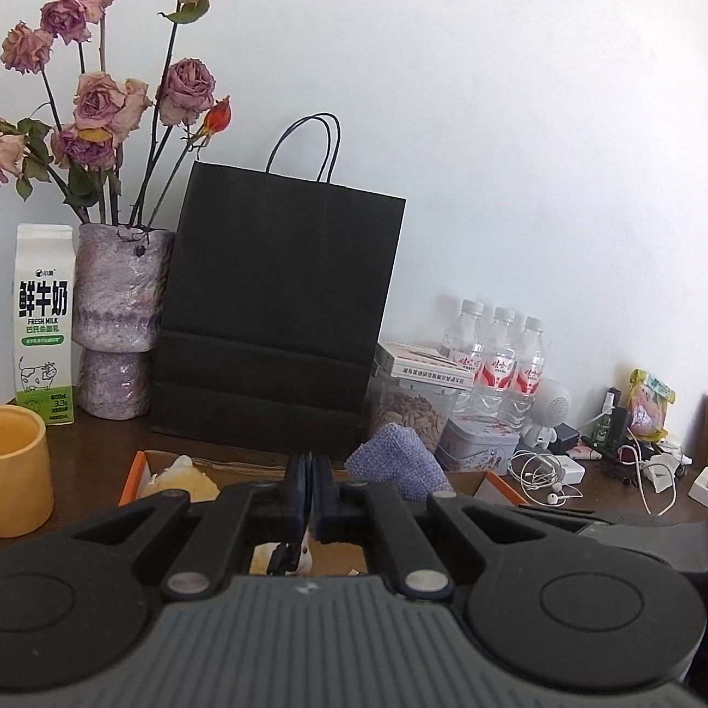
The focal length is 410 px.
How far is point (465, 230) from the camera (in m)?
0.56
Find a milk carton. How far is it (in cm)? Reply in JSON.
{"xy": [46, 254], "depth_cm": 36.5}
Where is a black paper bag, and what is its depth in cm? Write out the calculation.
Position in the image: (276, 295)
Edges: (172, 258), (385, 301)
Apparent size = √((385 − 172)² + (301 − 258)²) = 217 px
Real size ≈ 24.9 cm
Distance from the camera = focal length × real size / apparent size = 410 × 24.9 / 217 = 47.0 cm
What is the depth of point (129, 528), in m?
0.08
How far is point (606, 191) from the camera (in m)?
0.56
